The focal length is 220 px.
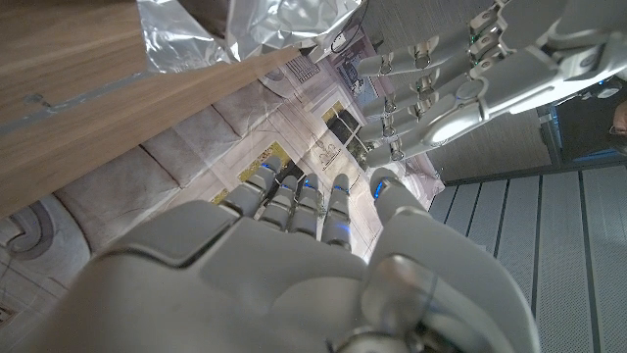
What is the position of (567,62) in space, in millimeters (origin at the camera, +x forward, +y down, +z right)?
(90, -46, 103)

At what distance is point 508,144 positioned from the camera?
5.424ft

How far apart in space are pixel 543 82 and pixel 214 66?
1.418 feet

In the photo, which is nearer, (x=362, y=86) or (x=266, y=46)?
(x=266, y=46)

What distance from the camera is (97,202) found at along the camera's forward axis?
43.3 centimetres

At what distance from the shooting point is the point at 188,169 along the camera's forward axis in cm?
52.2

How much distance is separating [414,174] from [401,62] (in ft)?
2.85

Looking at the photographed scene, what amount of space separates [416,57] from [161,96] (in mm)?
378

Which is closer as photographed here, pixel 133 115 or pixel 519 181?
pixel 133 115

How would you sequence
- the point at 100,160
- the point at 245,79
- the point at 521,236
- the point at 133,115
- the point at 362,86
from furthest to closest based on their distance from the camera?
1. the point at 521,236
2. the point at 362,86
3. the point at 245,79
4. the point at 100,160
5. the point at 133,115

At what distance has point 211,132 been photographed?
55.9 cm

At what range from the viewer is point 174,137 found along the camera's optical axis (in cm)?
51.5

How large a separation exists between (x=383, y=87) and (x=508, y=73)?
3.214 ft

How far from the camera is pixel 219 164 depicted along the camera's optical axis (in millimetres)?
562

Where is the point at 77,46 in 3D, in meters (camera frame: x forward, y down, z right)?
(0.183, -0.107, -0.201)

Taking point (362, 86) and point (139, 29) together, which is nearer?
point (139, 29)

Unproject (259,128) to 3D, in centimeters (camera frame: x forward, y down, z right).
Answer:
(62.2, -14.6, -16.7)

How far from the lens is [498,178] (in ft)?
6.13

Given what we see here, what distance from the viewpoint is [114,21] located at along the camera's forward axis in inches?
7.27

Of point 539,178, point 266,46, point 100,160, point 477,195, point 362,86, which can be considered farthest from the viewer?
point 477,195

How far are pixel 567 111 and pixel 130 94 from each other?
210.1 centimetres

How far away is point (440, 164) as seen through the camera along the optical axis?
213.7cm

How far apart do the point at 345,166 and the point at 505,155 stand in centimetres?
170.3
